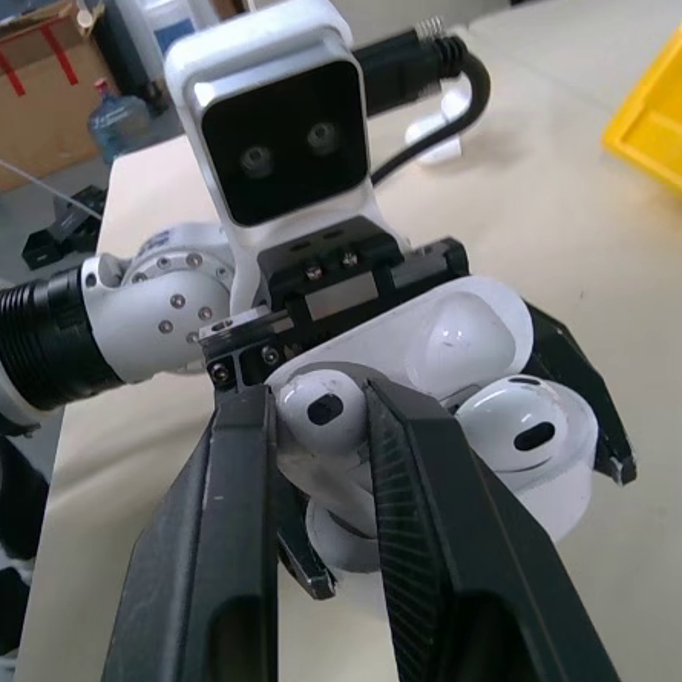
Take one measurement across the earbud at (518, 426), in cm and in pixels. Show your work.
True span ≈ 1.7 cm
Endpoints: (492, 383), (541, 464)
Span in the image = sqrt((541 - 492)^2 + (464 - 383)^2) = 95 px
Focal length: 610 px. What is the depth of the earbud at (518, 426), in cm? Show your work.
Distance from the camera = focal length * true span / span in the image = 610 * 1.7 / 95 = 10.9 cm
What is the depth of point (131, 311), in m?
0.24
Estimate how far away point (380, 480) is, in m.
0.08
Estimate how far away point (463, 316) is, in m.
0.12
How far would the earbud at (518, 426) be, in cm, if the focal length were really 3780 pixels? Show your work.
Distance from the camera = focal length * true span / span in the image = 3780 * 1.7 / 95 = 67.6 cm
